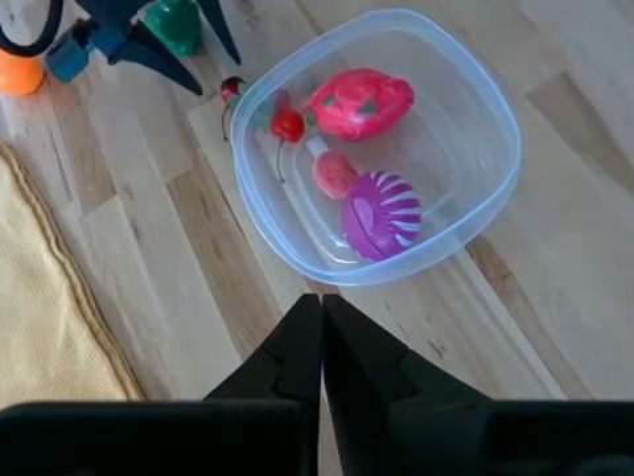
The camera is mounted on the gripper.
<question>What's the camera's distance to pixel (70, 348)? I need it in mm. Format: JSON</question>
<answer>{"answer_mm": 303}</answer>
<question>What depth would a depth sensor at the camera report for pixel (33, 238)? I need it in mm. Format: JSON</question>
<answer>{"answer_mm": 336}</answer>
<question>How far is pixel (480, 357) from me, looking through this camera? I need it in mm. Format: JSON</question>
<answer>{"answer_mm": 254}</answer>
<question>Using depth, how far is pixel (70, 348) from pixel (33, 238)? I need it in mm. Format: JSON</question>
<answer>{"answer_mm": 102}</answer>
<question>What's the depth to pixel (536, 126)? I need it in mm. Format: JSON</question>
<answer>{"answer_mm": 276}</answer>
